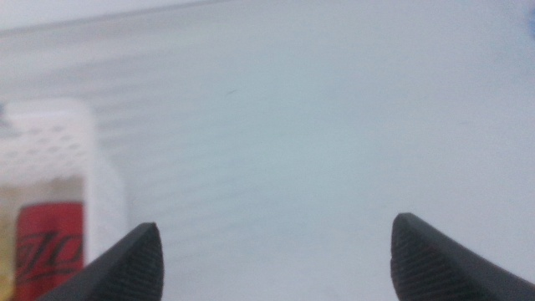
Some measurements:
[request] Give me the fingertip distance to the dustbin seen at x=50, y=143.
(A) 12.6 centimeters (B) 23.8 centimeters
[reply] B
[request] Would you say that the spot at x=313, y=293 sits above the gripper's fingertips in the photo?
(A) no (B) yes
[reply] A
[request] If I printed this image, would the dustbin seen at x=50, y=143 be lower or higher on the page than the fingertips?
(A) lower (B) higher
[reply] B
